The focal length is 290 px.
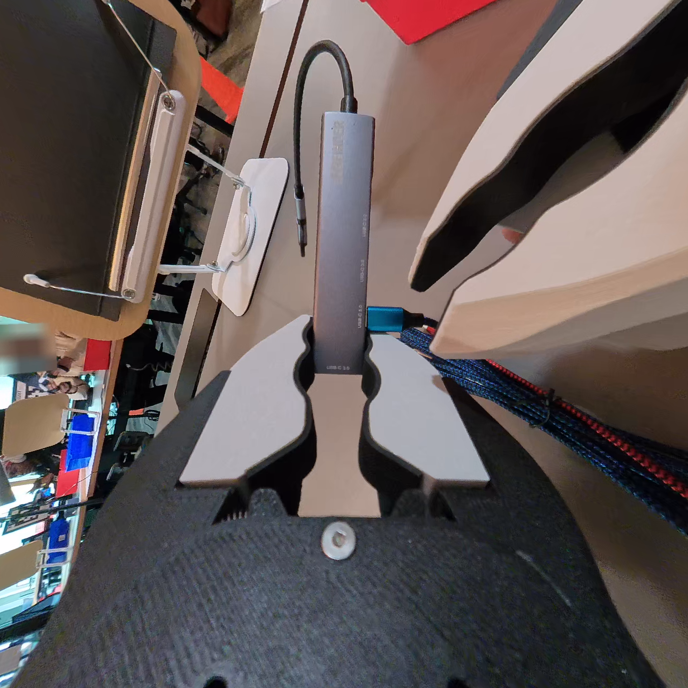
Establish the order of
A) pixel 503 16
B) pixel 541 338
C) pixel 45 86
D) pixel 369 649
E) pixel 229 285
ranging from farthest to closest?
pixel 229 285 → pixel 45 86 → pixel 503 16 → pixel 541 338 → pixel 369 649

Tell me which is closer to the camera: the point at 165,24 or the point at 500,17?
the point at 500,17

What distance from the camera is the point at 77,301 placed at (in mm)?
317

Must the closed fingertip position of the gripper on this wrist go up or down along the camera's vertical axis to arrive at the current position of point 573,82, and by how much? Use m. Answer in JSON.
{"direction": "up", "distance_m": 0.049}

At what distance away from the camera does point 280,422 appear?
0.077 meters

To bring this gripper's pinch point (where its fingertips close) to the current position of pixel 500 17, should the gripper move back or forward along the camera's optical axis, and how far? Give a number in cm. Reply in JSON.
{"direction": "forward", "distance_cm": 4.9}

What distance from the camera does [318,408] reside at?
28.6cm

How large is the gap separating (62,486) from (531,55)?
2.898 meters

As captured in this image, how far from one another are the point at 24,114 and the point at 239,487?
0.397 meters

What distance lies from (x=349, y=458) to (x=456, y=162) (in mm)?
244

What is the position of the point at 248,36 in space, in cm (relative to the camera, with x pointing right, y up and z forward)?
(-87.1, 279.8, 262.3)

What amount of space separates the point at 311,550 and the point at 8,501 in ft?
7.909

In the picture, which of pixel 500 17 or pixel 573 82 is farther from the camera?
pixel 500 17

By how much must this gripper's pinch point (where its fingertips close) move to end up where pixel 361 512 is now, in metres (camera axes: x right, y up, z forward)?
(0.016, -0.145, 0.089)

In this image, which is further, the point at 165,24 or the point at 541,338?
the point at 165,24

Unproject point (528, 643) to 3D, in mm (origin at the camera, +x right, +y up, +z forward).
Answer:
(25, -41, 39)

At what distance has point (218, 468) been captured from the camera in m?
0.066

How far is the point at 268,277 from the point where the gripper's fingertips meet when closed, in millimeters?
274

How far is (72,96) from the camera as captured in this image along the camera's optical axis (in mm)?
255

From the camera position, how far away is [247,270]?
426 millimetres

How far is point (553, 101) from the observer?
6.7cm

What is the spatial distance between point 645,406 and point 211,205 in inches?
133.19

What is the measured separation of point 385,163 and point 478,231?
8.14 inches

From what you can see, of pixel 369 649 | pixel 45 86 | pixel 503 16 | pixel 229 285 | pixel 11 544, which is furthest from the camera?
pixel 11 544

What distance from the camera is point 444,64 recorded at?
22.2cm

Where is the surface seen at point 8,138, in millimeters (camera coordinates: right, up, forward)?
(-300, 184, 258)

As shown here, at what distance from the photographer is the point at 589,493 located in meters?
0.137
